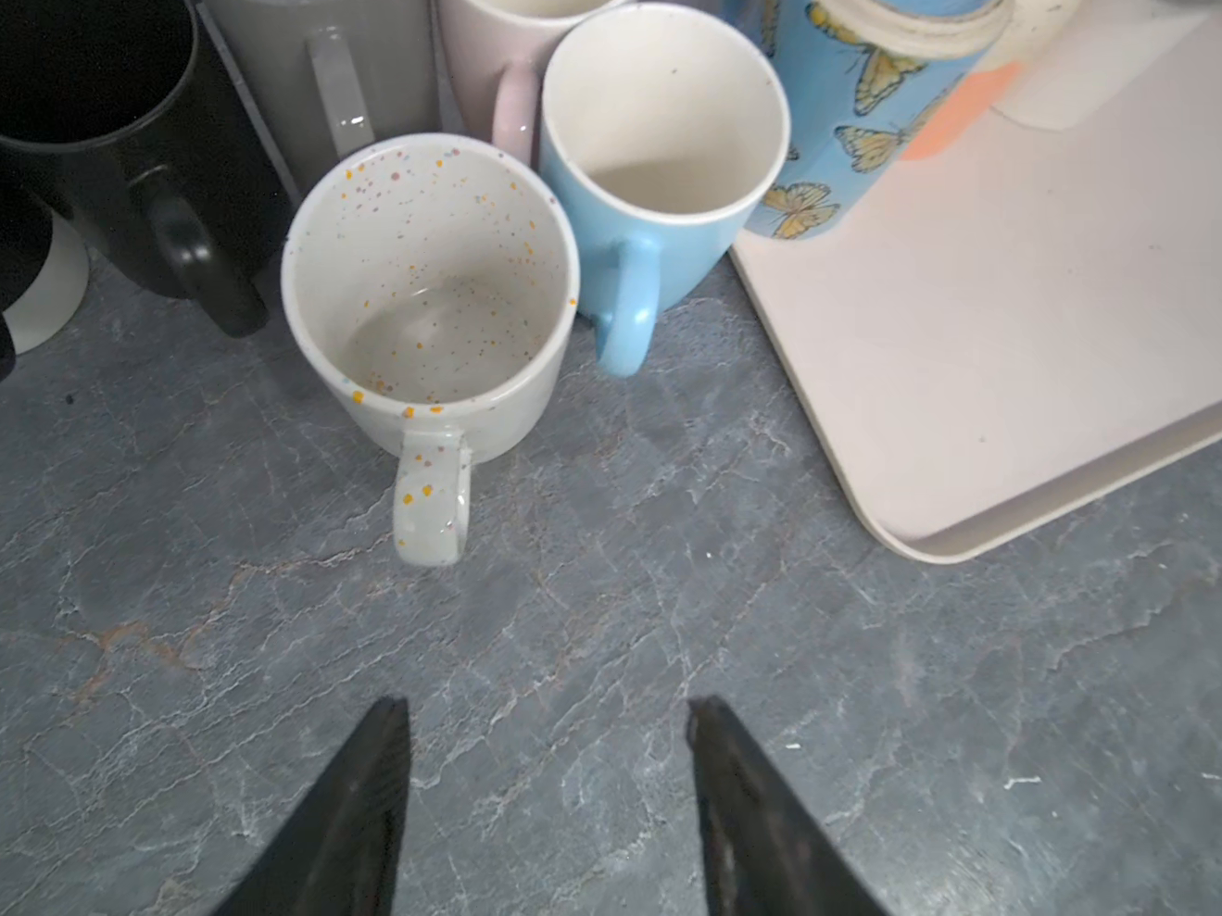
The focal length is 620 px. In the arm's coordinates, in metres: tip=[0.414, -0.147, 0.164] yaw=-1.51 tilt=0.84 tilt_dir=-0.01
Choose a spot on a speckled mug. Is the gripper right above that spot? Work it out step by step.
Speckled mug: pixel (431, 288)
Going straight down, the gripper lands at: (514, 671)
Offset right in the image ~ -0.040 m
Offset up in the image ~ 0.147 m
Image right, in the arm's axes = (cos(yaw), sin(yaw)) = (cos(-1.51), sin(-1.51)) = (0.061, -0.998)
Image up, in the arm's axes = (-sin(yaw), cos(yaw)) = (0.998, 0.061)
Move = offset right * image right + offset up * image up = -0.040 * (0.061, -0.998) + 0.147 * (0.998, 0.061) = (0.144, 0.049) m
New position = tip + move = (0.414, -0.147) + (0.144, 0.049) = (0.558, -0.098) m
Distance to move = sqrt(0.144**2 + 0.049**2) = 0.152 m
Lined up (within 0.02 m)? 0.152 >= 0.02, so no
